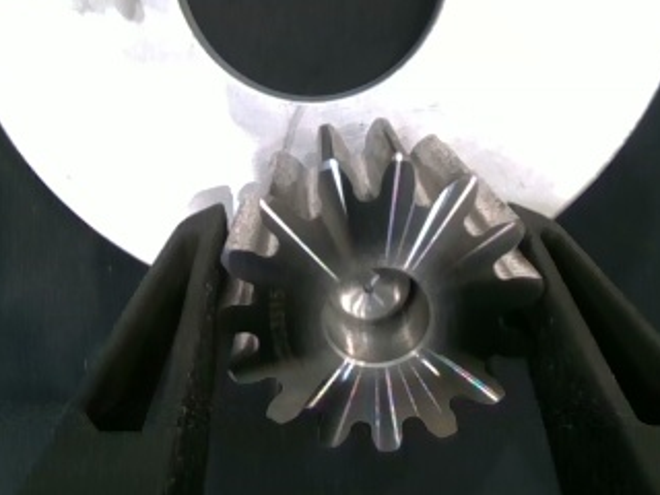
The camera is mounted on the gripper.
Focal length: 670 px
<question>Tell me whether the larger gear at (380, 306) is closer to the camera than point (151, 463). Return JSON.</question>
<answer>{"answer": false}</answer>
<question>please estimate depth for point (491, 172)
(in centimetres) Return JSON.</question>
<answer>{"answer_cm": 13.3}</answer>
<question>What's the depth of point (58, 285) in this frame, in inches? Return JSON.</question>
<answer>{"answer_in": 6.0}</answer>
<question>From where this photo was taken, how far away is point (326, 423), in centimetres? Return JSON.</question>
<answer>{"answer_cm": 10.8}</answer>
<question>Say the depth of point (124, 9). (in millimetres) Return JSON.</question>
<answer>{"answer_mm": 123}</answer>
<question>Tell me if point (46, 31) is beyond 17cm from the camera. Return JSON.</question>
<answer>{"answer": false}</answer>
